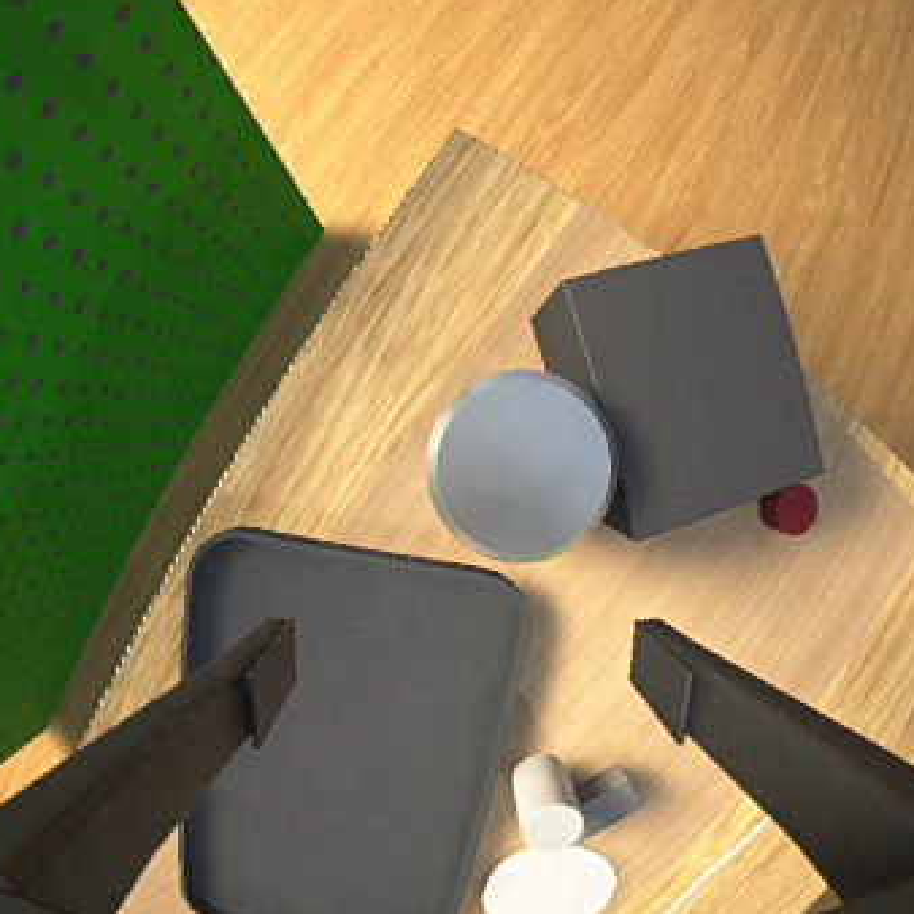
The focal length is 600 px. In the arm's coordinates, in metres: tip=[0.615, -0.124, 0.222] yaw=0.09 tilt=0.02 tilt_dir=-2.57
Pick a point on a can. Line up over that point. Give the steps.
Can: pixel (520, 466)
Spot straight below the gripper: (455, 541)
Gap right in the picture ≈ 0.022 m
Gap up in the picture ≈ 0.050 m
Picture right, in the arm's axes = (cos(yaw), sin(yaw)) = (cos(0.09), sin(0.09)) = (0.996, 0.090)
Picture up, in the arm's axes = (-sin(yaw), cos(yaw)) = (-0.090, 0.996)
Move = gap right × picture right + gap up × picture up = 0.022 × (0.996, 0.090) + 0.050 × (-0.090, 0.996) = (0.017, 0.052) m
Target = tip + move = (0.615, -0.124) + (0.017, 0.052) = (0.632, -0.072) m
Distance to move = √(0.017² + 0.052²) = 0.055 m
Lined up before moving (within 0.02 m)? 0.055 ≥ 0.02, so no
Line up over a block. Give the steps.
Block: pixel (607, 799)
Spot straight below the gripper: (455, 541)
Gap right in the picture ≈ 0.097 m
Gap up in the picture ≈ -0.160 m
Picture right, in the arm's axes = (cos(yaw), sin(yaw)) = (cos(0.09), sin(0.09)) = (0.996, 0.090)
Picture up, in the arm's axes = (-sin(yaw), cos(yaw)) = (-0.090, 0.996)
Move = gap right × picture right + gap up × picture up = 0.097 × (0.996, 0.090) + (-0.160) × (-0.090, 0.996) = (0.111, -0.151) m
Target = tip + move = (0.615, -0.124) + (0.111, -0.151) = (0.726, -0.275) m
Distance to move = √(0.111² + (-0.151)²) = 0.187 m
Lined up before moving (within 0.02 m)? 0.187 ≥ 0.02, so no
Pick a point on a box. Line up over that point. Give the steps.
Box: pixel (685, 379)
Spot straight below the gripper: (455, 541)
Gap right in the picture ≈ 0.093 m
Gap up in the picture ≈ 0.084 m
Picture right, in the arm's axes = (cos(yaw), sin(yaw)) = (cos(0.09), sin(0.09)) = (0.996, 0.090)
Picture up, in the arm's axes = (-sin(yaw), cos(yaw)) = (-0.090, 0.996)
Move = gap right × picture right + gap up × picture up = 0.093 × (0.996, 0.090) + 0.084 × (-0.090, 0.996) = (0.085, 0.092) m
Target = tip + move = (0.615, -0.124) + (0.085, 0.092) = (0.700, -0.032) m
Distance to move = √(0.085² + 0.092²) = 0.125 m
Lined up before moving (within 0.02 m)? 0.125 ≥ 0.02, so no
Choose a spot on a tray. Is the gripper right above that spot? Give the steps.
Tray: pixel (352, 742)
Spot straight below the gripper: (455, 541)
Gap right in the picture ≈ -0.059 m
Gap up in the picture ≈ -0.127 m
Picture right, in the arm's axes = (cos(yaw), sin(yaw)) = (cos(0.09), sin(0.09)) = (0.996, 0.090)
Picture up, in the arm's axes = (-sin(yaw), cos(yaw)) = (-0.090, 0.996)
Move = gap right × picture right + gap up × picture up = -0.059 × (0.996, 0.090) + (-0.127) × (-0.090, 0.996) = (-0.047, -0.132) m
Target = tip + move = (0.615, -0.124) + (-0.047, -0.132) = (0.568, -0.256) m
Distance to move = √((-0.047)² + (-0.132)²) = 0.140 m
Lined up (within 0.02 m)? 0.140 ≥ 0.02, so no
